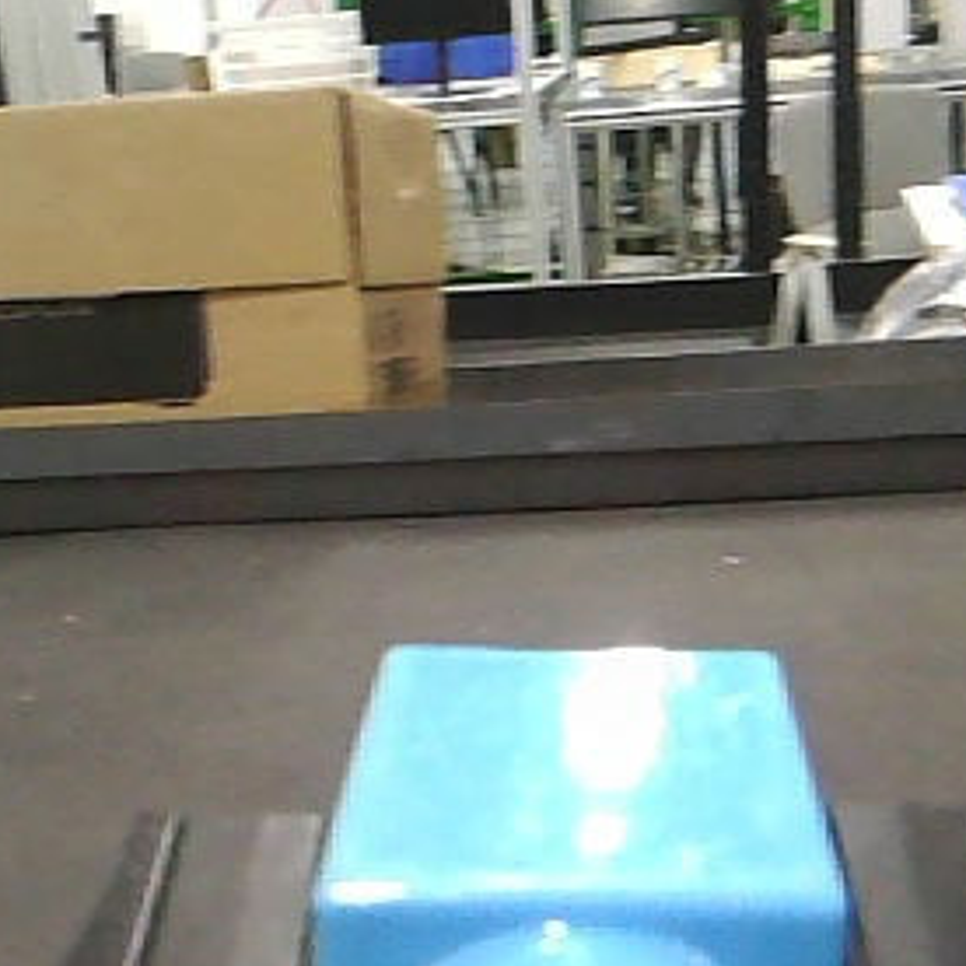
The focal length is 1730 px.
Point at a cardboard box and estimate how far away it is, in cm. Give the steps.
Location: (169, 253)
Opposite edges: (66, 105), (85, 423)
Size in pixels = √((85 - 66)² + (423 - 105)²) = 319 px
Actual size ≈ 21.0 cm
Distance = focal length · actual size / size in pixels = 1730 · 21.0 / 319 = 113.9 cm
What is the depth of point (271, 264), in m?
1.132
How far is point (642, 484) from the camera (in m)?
1.118
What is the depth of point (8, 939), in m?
0.677
